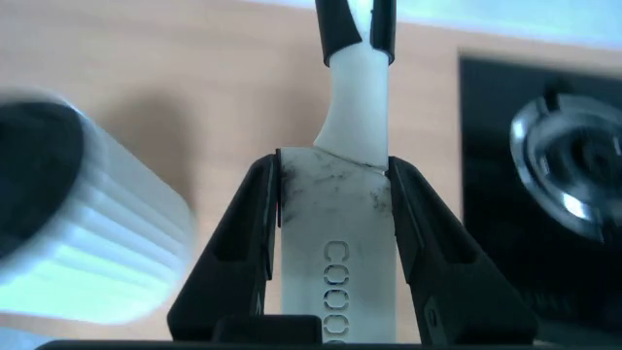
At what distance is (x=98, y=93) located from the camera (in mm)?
541

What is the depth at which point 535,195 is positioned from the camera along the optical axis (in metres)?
0.431

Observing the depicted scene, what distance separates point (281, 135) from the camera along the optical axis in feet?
1.609

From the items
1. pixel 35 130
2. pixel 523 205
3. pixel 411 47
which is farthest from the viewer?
pixel 411 47

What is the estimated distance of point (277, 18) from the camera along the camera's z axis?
60.4 centimetres

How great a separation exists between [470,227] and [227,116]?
39.4cm

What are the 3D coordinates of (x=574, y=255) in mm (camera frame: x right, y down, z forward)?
(335, 102, 393)

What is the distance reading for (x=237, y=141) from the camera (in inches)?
19.14

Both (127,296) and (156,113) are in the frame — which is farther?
(156,113)

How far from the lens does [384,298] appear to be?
0.138 m

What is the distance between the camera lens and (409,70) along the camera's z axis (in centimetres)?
55.8

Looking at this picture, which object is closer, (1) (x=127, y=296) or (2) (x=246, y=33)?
(1) (x=127, y=296)

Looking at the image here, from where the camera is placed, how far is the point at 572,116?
467mm

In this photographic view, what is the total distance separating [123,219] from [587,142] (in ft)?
1.921

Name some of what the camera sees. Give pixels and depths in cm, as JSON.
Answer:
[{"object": "knife", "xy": [339, 224], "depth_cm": 14.0}, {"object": "burner", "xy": [570, 166], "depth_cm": 43.2}]

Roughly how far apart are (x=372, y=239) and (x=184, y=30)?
0.639 meters

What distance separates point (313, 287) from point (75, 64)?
2.193ft

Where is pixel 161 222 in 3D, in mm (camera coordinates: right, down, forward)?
(-143, 47, 307)
